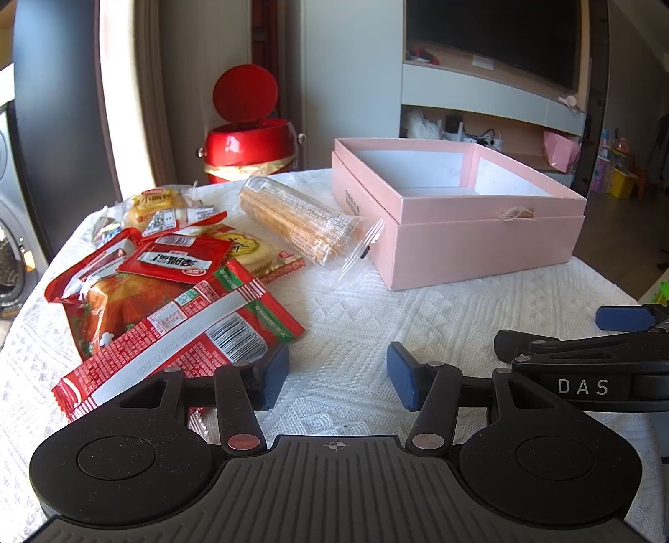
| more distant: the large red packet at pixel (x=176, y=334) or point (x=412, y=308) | point (x=412, y=308) |
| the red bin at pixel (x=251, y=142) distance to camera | 67.8cm |
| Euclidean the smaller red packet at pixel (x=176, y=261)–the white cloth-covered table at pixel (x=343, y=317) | 11.5cm |
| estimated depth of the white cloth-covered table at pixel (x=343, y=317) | 19.3cm |
